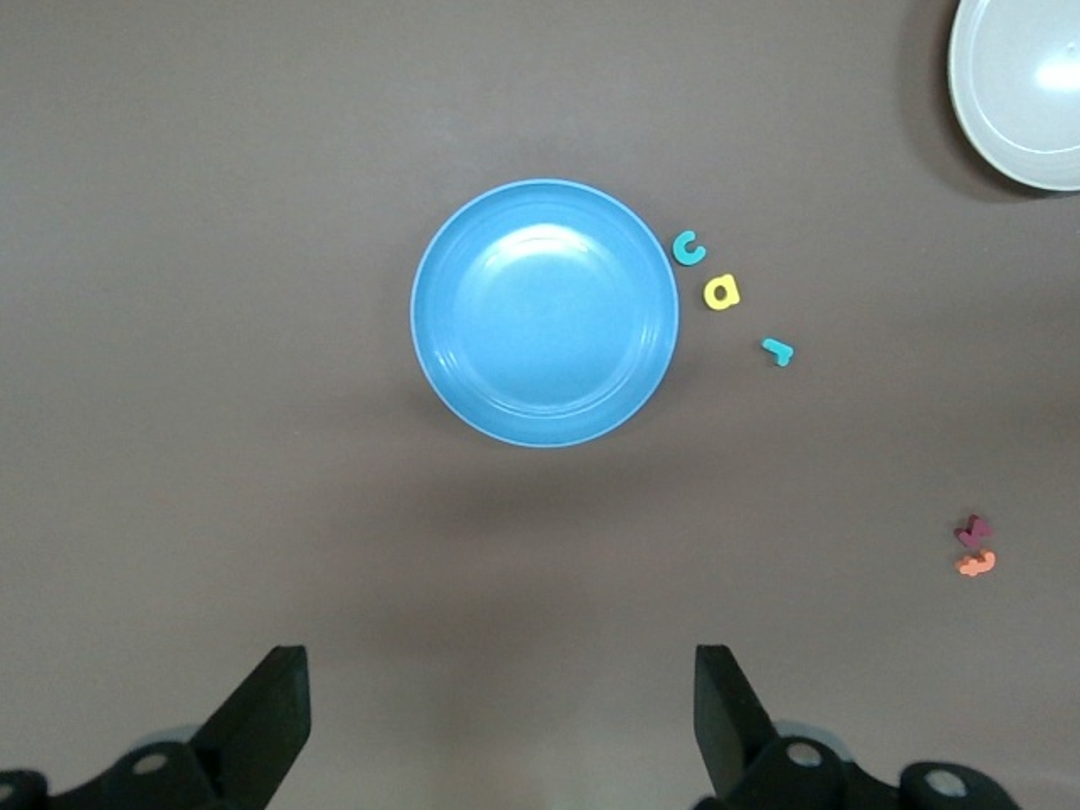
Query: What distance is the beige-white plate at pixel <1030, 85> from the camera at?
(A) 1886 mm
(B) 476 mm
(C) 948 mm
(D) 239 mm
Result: B
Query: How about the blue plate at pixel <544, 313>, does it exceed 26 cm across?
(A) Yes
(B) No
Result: B
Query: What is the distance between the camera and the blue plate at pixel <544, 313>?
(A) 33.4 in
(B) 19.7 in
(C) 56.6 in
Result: B
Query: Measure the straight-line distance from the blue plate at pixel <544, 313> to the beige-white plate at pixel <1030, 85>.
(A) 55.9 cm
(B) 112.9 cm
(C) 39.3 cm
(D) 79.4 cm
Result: C
